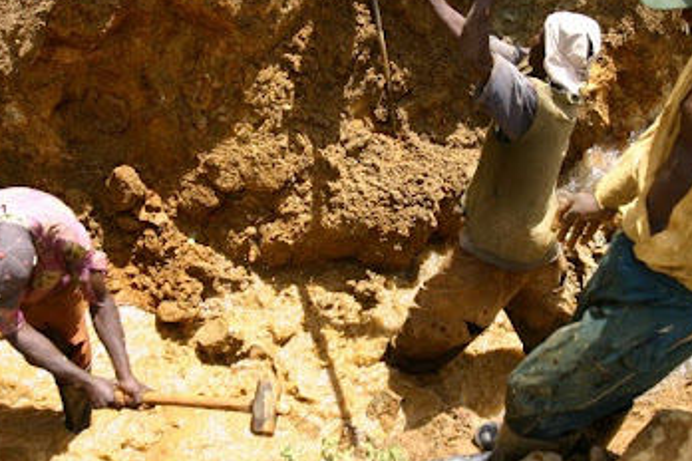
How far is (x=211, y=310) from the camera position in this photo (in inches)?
167

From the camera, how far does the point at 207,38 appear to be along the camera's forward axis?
405cm

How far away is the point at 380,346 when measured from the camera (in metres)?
4.17

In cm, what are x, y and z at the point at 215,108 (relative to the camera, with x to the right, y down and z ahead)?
(-66, -63, 417)

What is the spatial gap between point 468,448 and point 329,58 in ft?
6.90

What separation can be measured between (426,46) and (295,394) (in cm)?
199

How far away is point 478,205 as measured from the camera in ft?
11.2

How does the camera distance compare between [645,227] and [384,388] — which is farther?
[384,388]

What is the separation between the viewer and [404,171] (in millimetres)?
4386

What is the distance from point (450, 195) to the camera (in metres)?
4.40

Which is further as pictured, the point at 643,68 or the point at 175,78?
the point at 643,68

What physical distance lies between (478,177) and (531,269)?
18.9 inches

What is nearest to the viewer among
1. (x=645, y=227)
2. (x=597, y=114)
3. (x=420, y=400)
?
(x=645, y=227)

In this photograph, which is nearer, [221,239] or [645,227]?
[645,227]

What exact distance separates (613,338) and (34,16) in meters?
2.80

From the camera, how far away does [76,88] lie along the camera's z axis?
13.2 feet

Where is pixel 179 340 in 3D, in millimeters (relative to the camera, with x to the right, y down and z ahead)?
(-831, 551, 4178)

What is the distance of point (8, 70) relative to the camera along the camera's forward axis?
365 cm

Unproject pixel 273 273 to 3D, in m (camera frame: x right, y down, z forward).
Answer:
(-0.39, 0.23, 4.43)

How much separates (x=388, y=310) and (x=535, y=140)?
1.49 meters

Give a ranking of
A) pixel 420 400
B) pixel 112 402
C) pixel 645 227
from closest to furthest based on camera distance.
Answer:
1. pixel 645 227
2. pixel 112 402
3. pixel 420 400

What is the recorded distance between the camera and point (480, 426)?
3413 mm

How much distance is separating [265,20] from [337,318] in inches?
61.5
